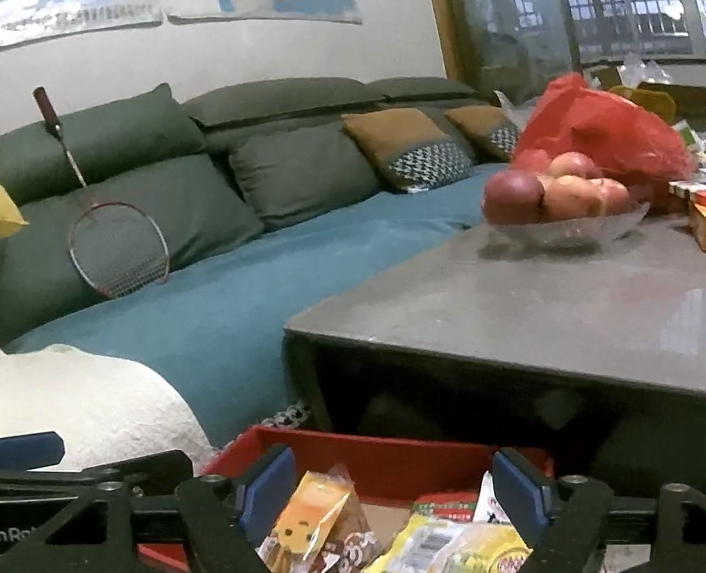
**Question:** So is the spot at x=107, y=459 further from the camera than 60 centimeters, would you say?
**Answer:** nope

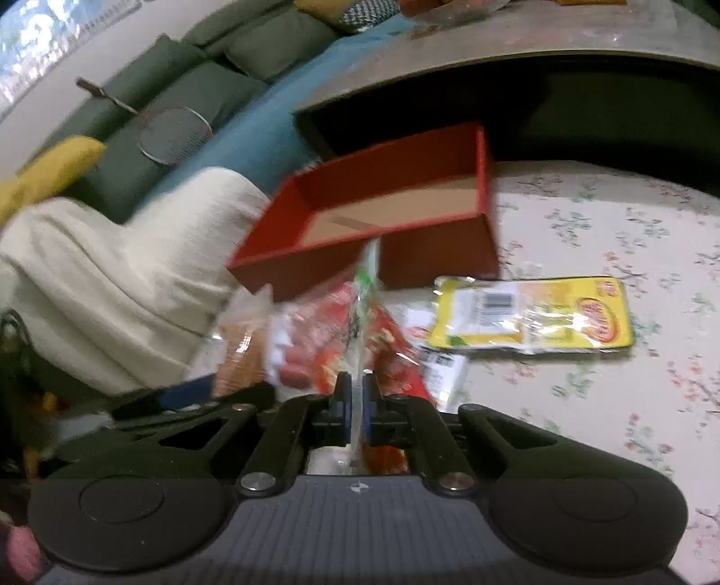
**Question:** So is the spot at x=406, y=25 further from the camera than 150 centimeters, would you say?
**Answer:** nope

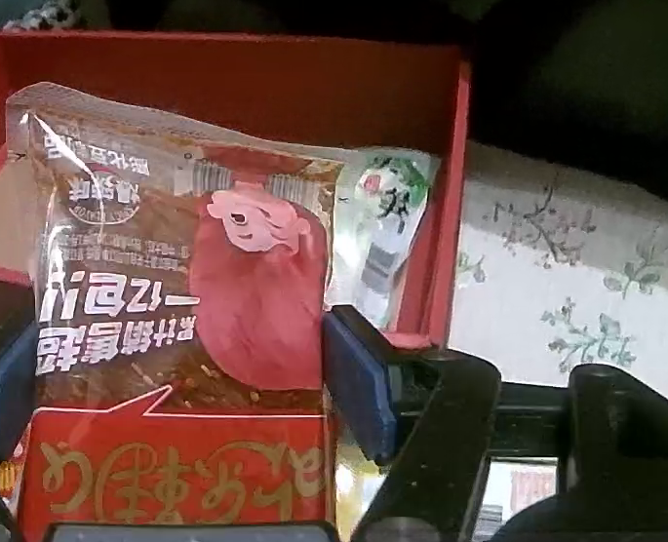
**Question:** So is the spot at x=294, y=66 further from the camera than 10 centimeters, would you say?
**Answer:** yep

